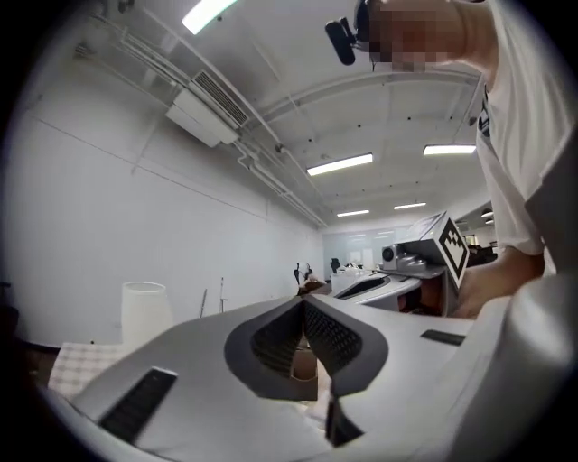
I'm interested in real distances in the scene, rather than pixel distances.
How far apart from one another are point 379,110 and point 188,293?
378.5 centimetres

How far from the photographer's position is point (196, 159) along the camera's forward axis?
1606 mm

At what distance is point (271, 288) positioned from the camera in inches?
107.94

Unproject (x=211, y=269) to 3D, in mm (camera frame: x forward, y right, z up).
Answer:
(1745, -1259, -588)

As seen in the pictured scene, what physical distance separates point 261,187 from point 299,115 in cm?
156.8

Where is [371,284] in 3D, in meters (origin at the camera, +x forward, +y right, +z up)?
(0.172, 0.101, -0.078)

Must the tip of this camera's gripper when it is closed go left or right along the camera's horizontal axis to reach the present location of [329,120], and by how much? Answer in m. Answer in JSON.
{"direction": "right", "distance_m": 0.467}

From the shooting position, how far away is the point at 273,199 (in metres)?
3.10

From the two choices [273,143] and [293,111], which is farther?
[273,143]

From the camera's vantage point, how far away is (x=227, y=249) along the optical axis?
2.01m

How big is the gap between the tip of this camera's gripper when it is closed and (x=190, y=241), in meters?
2.01

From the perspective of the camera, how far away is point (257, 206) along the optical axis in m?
2.68

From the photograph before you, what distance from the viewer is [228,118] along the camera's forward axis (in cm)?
129.5

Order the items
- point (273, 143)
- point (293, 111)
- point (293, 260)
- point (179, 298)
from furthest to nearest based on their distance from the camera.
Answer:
point (293, 260) > point (273, 143) > point (293, 111) > point (179, 298)

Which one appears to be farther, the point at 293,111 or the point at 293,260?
the point at 293,260

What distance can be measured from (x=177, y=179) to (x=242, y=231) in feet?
4.23

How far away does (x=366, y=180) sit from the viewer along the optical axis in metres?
3.23

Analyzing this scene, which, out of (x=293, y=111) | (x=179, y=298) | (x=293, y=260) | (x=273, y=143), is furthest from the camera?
(x=293, y=260)

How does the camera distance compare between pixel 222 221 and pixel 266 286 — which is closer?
pixel 222 221

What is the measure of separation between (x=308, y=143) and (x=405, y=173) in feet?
8.57

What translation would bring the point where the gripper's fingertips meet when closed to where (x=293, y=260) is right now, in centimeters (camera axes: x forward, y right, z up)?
(344.3, -14.5, -78.1)

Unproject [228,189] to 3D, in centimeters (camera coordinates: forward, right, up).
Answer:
(212.2, -118.3, 67.0)

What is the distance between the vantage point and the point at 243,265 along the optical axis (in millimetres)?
2232

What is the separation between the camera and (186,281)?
139.6 centimetres

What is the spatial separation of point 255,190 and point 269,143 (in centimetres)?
96.1

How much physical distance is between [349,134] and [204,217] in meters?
2.72

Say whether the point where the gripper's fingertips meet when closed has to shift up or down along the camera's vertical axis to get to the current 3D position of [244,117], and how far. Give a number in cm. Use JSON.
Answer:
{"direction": "up", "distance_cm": 146.6}
